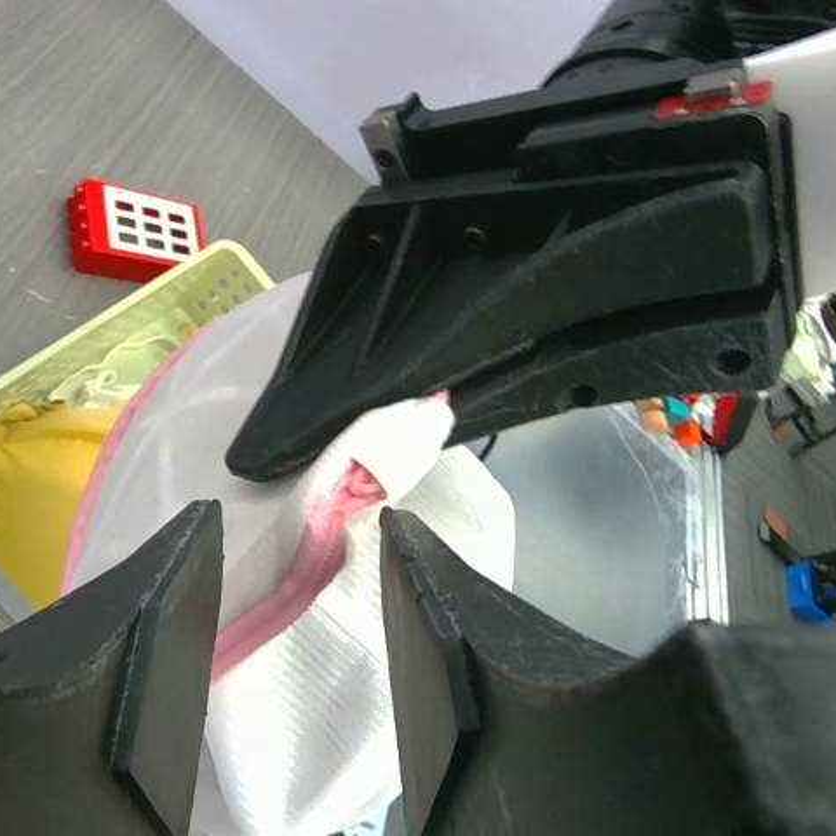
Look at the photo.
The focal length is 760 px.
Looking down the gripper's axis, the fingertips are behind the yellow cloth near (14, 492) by 16.7 cm.
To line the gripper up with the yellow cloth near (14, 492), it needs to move 16.8 cm left.
